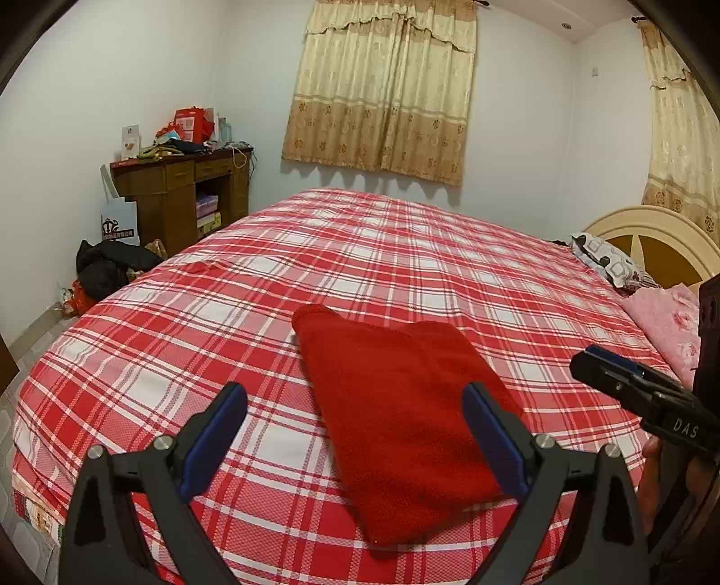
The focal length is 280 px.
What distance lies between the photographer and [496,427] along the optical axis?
7.8 centimetres

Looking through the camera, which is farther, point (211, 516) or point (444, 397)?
point (444, 397)

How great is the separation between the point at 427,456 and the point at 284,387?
16.3 centimetres

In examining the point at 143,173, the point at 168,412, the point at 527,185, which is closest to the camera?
the point at 168,412

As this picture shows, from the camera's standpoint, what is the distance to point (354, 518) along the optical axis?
179mm

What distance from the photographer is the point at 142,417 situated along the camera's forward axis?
201mm

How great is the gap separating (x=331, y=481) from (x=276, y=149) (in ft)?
8.267

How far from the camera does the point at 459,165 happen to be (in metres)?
1.886

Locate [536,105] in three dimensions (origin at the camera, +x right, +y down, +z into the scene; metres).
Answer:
(1.581, -1.724, 1.472)

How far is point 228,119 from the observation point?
1.951 metres

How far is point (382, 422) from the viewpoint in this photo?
0.727 feet

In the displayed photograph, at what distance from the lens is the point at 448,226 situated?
105.2 cm

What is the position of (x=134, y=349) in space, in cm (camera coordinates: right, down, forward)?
(-27.8, 5.4, 26.8)

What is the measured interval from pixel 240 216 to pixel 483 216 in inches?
84.36

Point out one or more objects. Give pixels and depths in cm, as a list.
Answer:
- cluttered wooden desk (179, 189): 136.6 cm
- folded red garment (404, 427): 21.8 cm

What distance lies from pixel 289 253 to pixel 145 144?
1.971 meters

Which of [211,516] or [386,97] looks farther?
[386,97]

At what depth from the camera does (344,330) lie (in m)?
0.319
